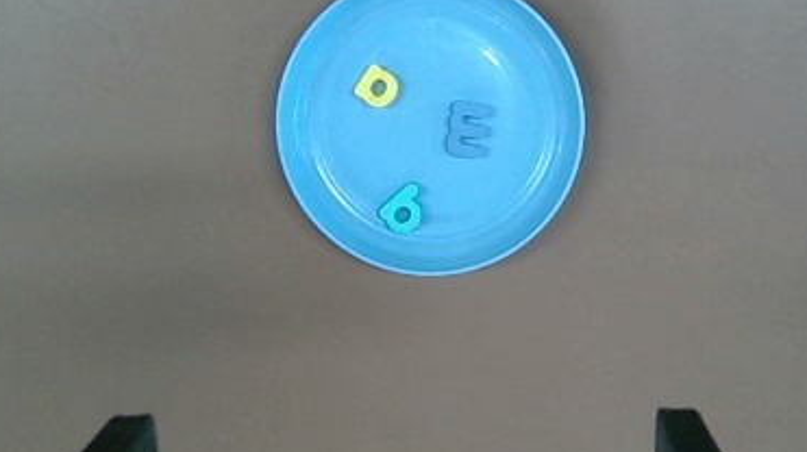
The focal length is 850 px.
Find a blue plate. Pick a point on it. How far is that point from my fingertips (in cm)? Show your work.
Where the fingertips would meet: pixel (410, 427), depth ≈ 16.4 cm
Blue plate: pixel (429, 94), depth ≈ 55.8 cm
Ahead = object depth - fingertip depth = 55.8 - 16.4 = 39.4 cm
Right of the fingertips ≈ -1.2 cm
Down from the fingertips ≈ -7.2 cm
Distance = sqrt(ahead^2 + right^2 + down^2) = sqrt(39.4^2 + (-1.2)^2 + (-7.2)^2) = 40.1 cm
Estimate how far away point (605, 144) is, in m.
0.566
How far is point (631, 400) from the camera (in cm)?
58.2
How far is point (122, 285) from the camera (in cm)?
57.5
